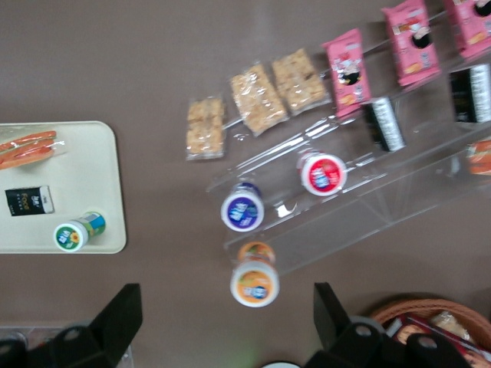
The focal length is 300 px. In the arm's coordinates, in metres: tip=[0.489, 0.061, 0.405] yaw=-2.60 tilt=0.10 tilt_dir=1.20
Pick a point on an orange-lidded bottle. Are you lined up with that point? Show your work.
Orange-lidded bottle: at (255, 282)
Spot straight below the gripper: (261, 171)
Error right in the picture ~ 0.000 m
Error up in the picture ~ -0.100 m
Picture right, in the arm's axes = (cos(yaw), sin(yaw)) = (cos(-2.60), sin(-2.60)) = (-0.857, -0.516)
Picture up, in the arm's axes = (-sin(yaw), cos(yaw)) = (0.516, -0.857)
Move = error right * picture right + error up * picture up = 0.000 * (-0.857, -0.516) + (-0.100) * (0.516, -0.857) = (-0.052, 0.086) m
New position = tip + move = (0.489, 0.061) + (-0.052, 0.086) = (0.437, 0.147) m
Length of the move = sqrt((-0.052)**2 + 0.086**2) = 0.100 m
Lined up (within 0.02 m)? 0.100 >= 0.02, so no
